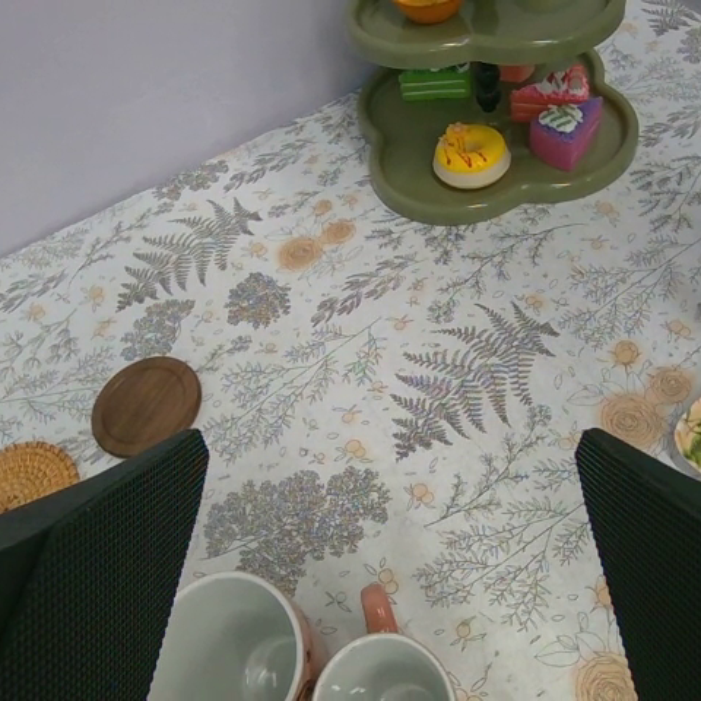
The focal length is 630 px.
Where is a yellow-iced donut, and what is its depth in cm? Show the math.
Location: (470, 152)
Endpoints: (435, 154), (510, 159)
Span in the image = sqrt((510 - 435)^2 + (159 - 154)^2) = 75 px
Real span ≈ 6.6 cm
Distance from the camera = focal length * real span / span in the image = 630 * 6.6 / 75 = 55.4 cm
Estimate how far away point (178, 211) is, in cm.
61.9
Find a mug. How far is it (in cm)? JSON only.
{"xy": [243, 650], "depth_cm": 36.5}
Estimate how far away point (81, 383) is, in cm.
52.3
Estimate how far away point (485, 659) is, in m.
0.369
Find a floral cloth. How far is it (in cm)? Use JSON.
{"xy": [411, 351], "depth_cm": 49.2}
